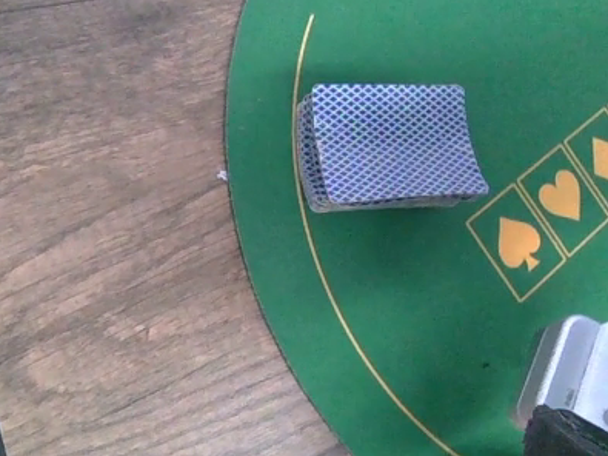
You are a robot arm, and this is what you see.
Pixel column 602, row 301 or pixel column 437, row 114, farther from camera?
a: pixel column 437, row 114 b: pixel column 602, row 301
b
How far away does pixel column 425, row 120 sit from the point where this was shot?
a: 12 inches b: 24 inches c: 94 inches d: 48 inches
a
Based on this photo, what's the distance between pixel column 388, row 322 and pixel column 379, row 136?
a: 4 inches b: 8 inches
a
